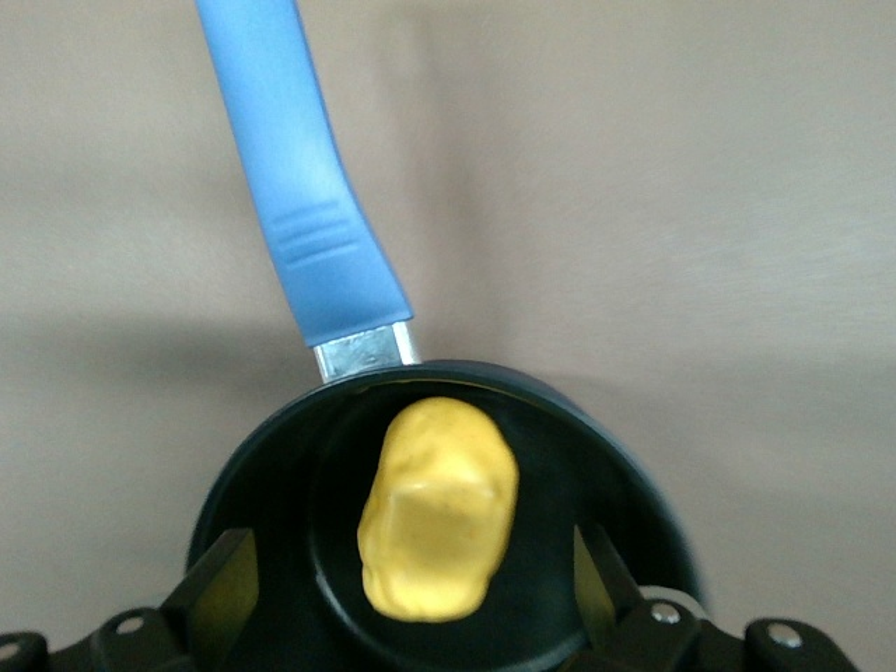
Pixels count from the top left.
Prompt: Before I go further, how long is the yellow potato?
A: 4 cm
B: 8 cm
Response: B

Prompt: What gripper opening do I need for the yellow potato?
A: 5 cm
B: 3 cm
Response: A

